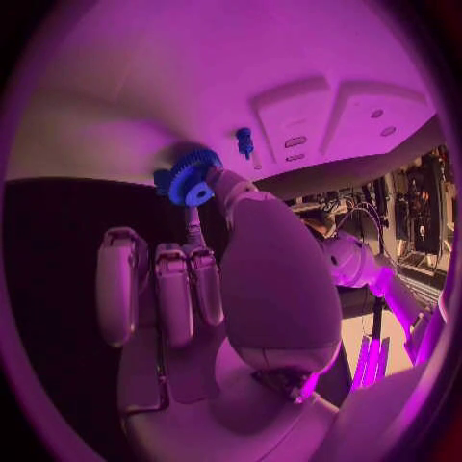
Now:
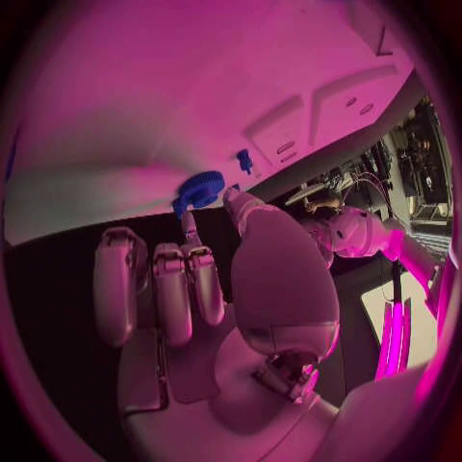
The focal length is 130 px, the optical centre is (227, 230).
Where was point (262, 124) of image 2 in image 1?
[275, 97]
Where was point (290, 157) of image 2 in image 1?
[296, 158]
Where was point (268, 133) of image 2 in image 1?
[280, 111]
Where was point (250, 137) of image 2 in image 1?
[258, 109]
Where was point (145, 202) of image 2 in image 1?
[122, 165]
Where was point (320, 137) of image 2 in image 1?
[334, 144]
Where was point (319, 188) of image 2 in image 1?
[313, 207]
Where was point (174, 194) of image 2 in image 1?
[157, 164]
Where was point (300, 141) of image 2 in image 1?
[313, 140]
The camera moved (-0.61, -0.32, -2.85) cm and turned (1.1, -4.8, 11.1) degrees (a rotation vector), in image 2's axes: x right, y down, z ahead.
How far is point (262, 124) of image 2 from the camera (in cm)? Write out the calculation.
Same point in image 1: (275, 97)
Lens distortion: too large to triangulate
Depth by eye ≈ 9.1 cm
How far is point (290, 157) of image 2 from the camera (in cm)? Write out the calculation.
Same point in image 1: (296, 158)
Lens distortion: too large to triangulate
Depth by eye ≈ 17.2 cm
